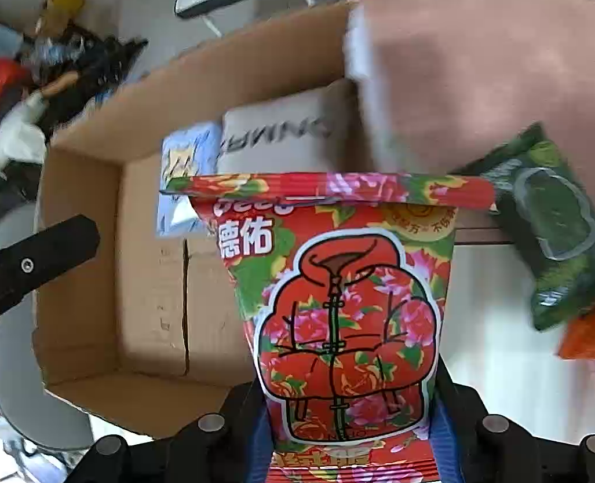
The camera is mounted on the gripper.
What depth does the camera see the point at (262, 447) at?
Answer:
8.1 cm.
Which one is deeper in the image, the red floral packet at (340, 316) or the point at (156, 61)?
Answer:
The point at (156, 61), by depth.
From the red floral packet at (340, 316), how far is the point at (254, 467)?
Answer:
My estimate is 4.3 cm.
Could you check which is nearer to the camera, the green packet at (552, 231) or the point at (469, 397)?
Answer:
The point at (469, 397) is closer.
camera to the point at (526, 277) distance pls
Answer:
22.0 cm, roughly.
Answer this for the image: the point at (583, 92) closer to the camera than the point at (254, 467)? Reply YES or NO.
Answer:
NO.
